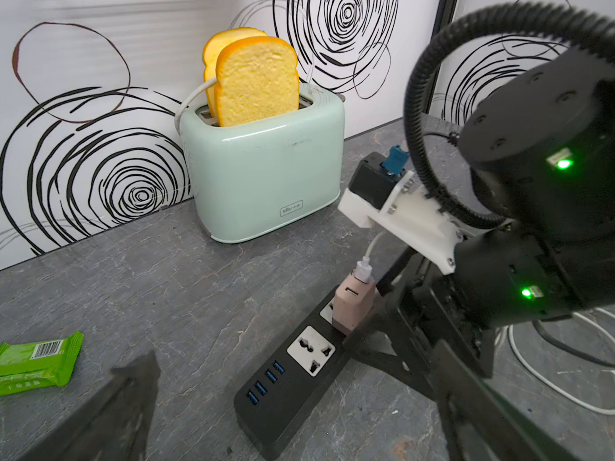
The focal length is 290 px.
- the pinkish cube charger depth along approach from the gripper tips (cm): 13.0
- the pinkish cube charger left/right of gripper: right
